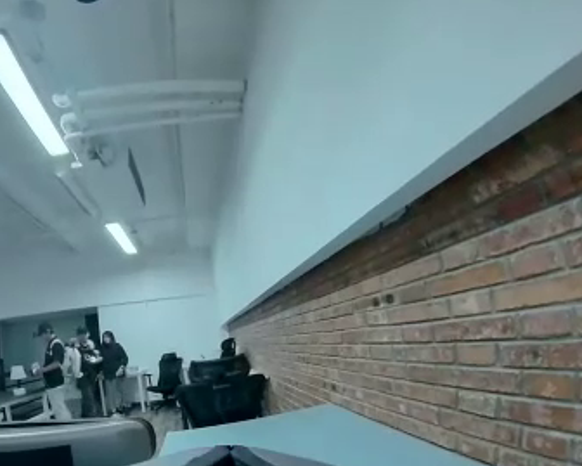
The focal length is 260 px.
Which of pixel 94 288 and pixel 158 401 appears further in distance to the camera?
pixel 94 288

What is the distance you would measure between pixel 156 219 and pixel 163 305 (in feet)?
5.307

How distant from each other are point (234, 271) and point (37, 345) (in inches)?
170.61

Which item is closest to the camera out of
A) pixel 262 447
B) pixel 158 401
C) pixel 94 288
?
pixel 262 447

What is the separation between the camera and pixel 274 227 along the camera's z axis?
4.791ft

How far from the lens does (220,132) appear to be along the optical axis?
98.67 inches

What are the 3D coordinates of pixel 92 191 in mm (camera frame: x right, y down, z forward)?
(-1986, -558, 2309)

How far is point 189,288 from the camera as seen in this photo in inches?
176.47

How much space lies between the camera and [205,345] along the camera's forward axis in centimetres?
412.0

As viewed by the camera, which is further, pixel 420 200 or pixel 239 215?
pixel 239 215

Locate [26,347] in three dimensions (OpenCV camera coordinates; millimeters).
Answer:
(-4903, 1783, 3010)

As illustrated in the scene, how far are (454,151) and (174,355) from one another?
4.635 m

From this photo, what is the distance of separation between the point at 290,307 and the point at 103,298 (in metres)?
4.104

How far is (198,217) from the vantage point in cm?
396.8

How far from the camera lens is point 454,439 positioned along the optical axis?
1.662ft

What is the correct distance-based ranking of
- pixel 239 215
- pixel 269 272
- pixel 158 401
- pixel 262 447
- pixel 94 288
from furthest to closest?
pixel 94 288, pixel 158 401, pixel 239 215, pixel 269 272, pixel 262 447

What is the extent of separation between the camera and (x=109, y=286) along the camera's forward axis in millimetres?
4015

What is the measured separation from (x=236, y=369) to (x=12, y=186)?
359.3 centimetres

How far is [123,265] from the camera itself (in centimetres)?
425.2

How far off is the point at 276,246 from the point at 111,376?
150.02 inches

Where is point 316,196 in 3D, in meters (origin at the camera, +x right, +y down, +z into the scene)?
(0.092, -0.134, 1.006)

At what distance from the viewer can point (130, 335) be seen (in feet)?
12.509
